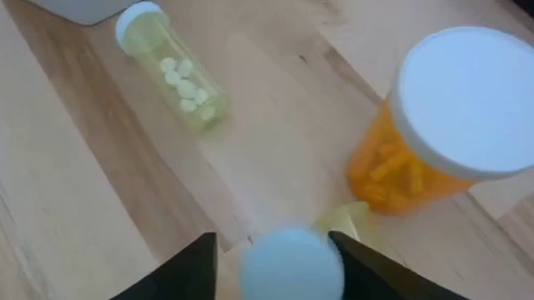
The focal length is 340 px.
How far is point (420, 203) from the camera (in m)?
0.128
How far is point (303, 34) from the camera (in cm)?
17.8
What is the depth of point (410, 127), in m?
0.092
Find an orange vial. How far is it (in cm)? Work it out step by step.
Location: (471, 123)
Edges: (422, 40), (474, 182)
Apparent span = sqrt((474 - 422)**2 + (182 - 40)**2) = 151 px
Actual span ~ 4.3 cm
Distance from the camera = focal length * actual span / apparent span = 340 * 4.3 / 151 = 9.7 cm
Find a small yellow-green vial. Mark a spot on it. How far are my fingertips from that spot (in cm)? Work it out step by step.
Where the fingertips would meet: at (273, 248), depth ~ 10.9 cm
Small yellow-green vial: at (149, 41), depth ~ 17.0 cm
Forward = object depth - fingertip depth = 17.0 - 10.9 = 6.1 cm
Right of the fingertips ~ -5.6 cm
Down from the fingertips ~ -9.3 cm
Total distance = sqrt(forward**2 + right**2 + down**2) = sqrt(6.1**2 + (-5.6)**2 + (-9.3)**2) = 12.5 cm
